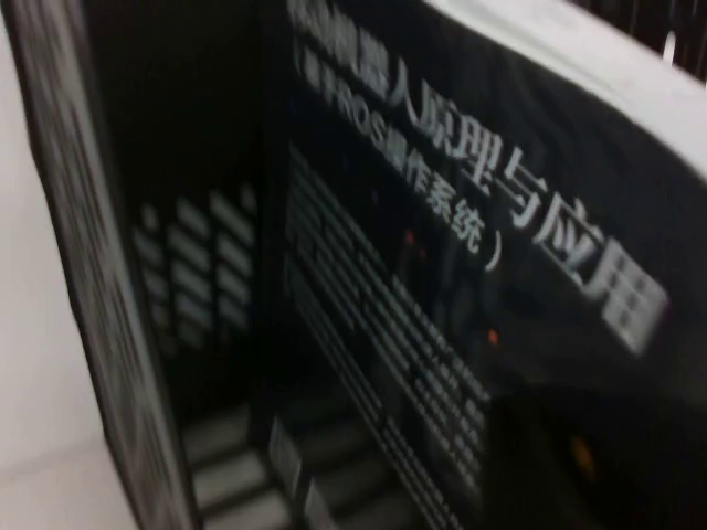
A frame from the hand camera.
**Question:** The point at (104, 486) is how far from the camera (centimeters)? Digits only.
**Answer:** 32.9

**Question:** Range to the point at (31, 342) (centimeters)? Digits only.
**Answer:** 33.8

**Question:** Distance of the point at (81, 470) relative to the point at (31, 342) (centimeters)? Digits only.
**Answer:** 6.9

**Question:** Roughly how far is the point at (60, 449) from the point at (104, 486) in the actual scene (centimeters)? Digits only.
**Answer:** 3.1

**Question:** How far apart, point to point, are the point at (19, 407) and the point at (48, 491) (centimeters)? Digits only.
**Answer:** 4.3

**Question:** distance from camera to the point at (19, 407) (centimeters)? Digits only.
**Answer:** 33.1

